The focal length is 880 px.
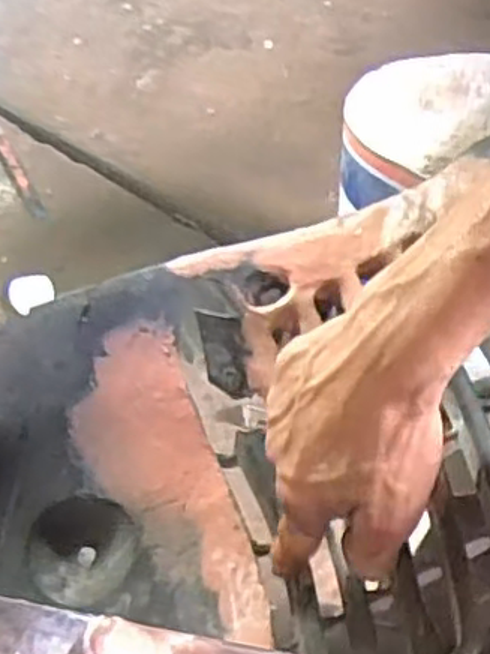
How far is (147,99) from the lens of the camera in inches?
36.75

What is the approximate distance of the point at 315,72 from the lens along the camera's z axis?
977 millimetres

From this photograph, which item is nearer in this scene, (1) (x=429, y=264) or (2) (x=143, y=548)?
(1) (x=429, y=264)

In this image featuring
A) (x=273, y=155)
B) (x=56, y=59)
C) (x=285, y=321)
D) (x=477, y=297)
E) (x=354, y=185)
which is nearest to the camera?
(x=477, y=297)

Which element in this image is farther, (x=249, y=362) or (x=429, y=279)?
(x=249, y=362)

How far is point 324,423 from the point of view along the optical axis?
1.161 feet

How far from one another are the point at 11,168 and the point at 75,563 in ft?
1.473

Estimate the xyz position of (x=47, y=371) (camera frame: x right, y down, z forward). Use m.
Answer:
(-0.108, 0.025, 0.492)

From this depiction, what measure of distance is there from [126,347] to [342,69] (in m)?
0.594

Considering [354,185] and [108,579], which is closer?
[108,579]

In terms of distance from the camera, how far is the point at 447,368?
1.071ft

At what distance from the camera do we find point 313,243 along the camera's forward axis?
469 mm

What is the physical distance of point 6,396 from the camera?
1.621 ft

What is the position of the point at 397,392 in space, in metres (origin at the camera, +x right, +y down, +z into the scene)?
(0.059, 0.025, 0.332)

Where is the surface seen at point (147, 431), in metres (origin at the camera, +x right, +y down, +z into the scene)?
(-0.054, 0.059, 0.492)

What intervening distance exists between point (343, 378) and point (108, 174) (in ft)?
1.780

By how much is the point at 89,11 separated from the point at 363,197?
607 millimetres

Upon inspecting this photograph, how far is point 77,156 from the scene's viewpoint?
85.4cm

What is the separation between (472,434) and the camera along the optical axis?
1.313ft

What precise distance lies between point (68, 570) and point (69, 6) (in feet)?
2.438

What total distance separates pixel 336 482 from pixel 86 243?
463 mm

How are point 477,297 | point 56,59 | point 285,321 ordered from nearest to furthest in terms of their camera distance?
point 477,297 → point 285,321 → point 56,59

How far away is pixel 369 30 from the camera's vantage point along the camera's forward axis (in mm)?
1037
